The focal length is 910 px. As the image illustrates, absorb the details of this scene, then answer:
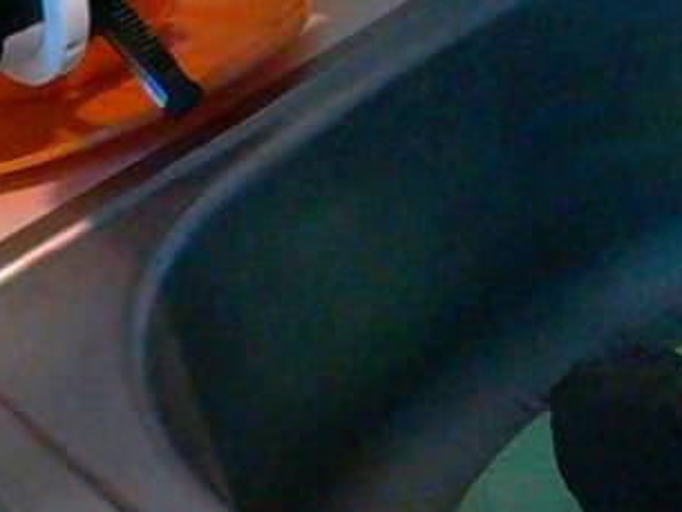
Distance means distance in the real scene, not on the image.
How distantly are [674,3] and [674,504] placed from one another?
34.7 cm

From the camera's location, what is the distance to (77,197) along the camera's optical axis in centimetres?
29.6

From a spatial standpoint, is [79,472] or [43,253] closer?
[79,472]

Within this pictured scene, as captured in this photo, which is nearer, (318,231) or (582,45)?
(318,231)

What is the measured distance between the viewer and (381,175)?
0.341 metres

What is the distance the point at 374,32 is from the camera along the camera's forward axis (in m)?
0.367

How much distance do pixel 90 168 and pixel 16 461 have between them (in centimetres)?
14.0

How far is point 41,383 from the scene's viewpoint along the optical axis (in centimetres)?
22.3

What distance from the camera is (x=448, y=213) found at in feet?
1.214

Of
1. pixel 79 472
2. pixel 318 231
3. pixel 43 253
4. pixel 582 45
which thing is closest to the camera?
pixel 79 472

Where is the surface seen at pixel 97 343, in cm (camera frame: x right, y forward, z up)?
(-6.6, 23.5, -2.3)

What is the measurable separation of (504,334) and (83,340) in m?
0.217

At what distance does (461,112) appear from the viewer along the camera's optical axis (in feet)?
1.194

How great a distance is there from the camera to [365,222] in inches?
13.37

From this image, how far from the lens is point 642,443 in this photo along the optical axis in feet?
0.300

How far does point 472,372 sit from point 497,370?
0.012 metres

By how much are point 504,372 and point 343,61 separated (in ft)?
0.492

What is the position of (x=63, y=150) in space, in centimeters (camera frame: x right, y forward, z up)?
(-9.6, 30.2, 3.6)

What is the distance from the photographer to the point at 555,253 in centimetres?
41.5

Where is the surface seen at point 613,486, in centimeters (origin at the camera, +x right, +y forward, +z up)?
(2.8, 9.6, -2.4)

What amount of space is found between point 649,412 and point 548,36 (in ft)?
1.028

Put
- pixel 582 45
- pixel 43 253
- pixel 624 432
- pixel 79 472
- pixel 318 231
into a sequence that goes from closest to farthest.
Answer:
pixel 624 432
pixel 79 472
pixel 43 253
pixel 318 231
pixel 582 45

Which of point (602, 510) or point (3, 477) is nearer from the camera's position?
point (602, 510)
